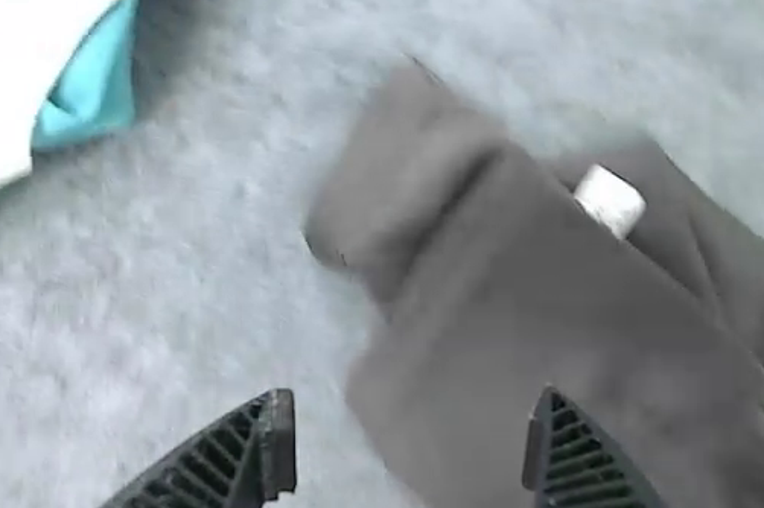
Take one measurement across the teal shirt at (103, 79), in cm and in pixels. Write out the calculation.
True span ≈ 2.1 cm
Edges: (70, 61), (135, 97)
Apparent span = √((135 - 70)² + (97 - 61)²) = 74 px
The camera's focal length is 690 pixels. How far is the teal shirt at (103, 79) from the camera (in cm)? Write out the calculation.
Depth = focal length × true span / apparent span = 690 × 2.1 / 74 = 19.6 cm
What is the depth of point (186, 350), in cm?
22.6
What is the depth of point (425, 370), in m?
0.230
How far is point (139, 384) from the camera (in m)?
0.227
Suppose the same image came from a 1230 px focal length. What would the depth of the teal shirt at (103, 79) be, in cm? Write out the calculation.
Depth = focal length × true span / apparent span = 1230 × 2.1 / 74 = 34.9 cm
